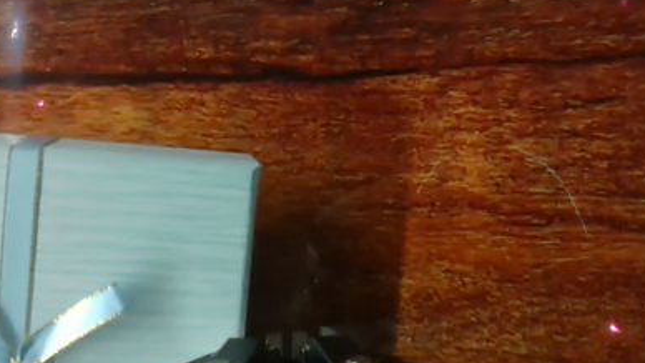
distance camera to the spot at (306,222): 11.7 inches
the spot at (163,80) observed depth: 12.0 inches
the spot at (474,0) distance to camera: 11.0 inches
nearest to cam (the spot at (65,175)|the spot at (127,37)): the spot at (65,175)
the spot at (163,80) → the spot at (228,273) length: 3.8 inches
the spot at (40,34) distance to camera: 12.4 inches
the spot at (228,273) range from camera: 9.8 inches
